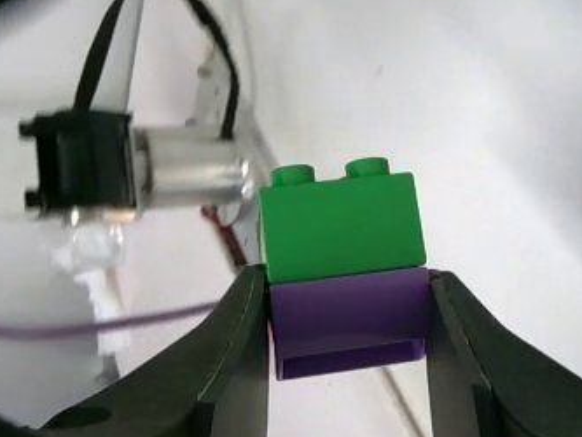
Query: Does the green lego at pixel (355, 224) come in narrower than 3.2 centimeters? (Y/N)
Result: Y
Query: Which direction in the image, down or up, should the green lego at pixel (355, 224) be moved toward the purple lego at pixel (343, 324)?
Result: down
